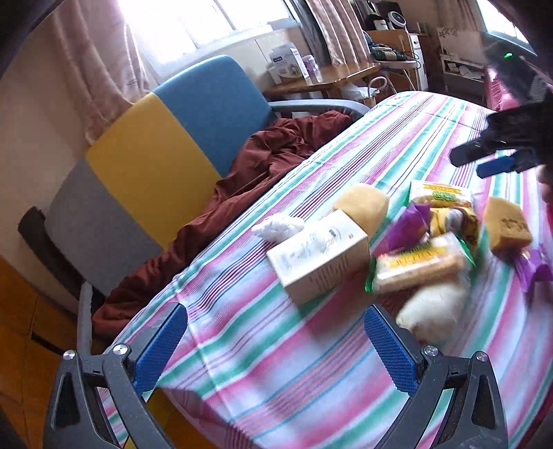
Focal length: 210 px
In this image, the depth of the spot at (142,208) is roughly 68 centimetres.
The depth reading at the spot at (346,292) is 21 centimetres.
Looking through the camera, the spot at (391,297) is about 19 centimetres away.
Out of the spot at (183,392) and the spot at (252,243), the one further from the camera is the spot at (252,243).
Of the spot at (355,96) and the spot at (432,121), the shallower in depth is the spot at (432,121).
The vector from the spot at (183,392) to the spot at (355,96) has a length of 120 centimetres.
